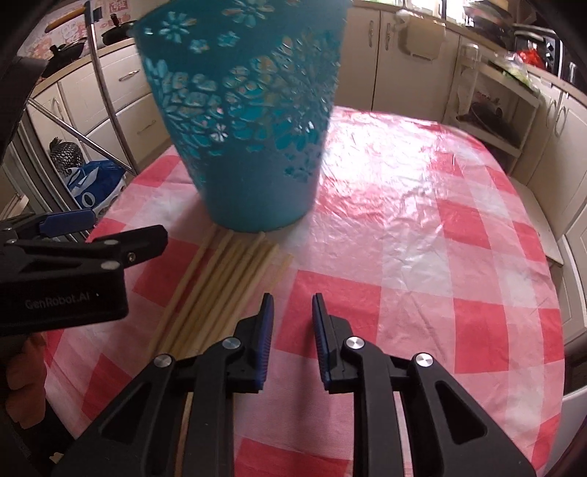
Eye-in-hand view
Estimate the real-world distance between pixel (383, 268) and pixel (318, 66).
About 0.129 metres
What's the depth of the red-and-white tablecloth at (422, 257) in this frame? Don't guess: give 'None' if it isn't shown.
About 0.149 metres
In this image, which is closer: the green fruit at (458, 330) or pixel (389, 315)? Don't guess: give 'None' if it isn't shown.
None
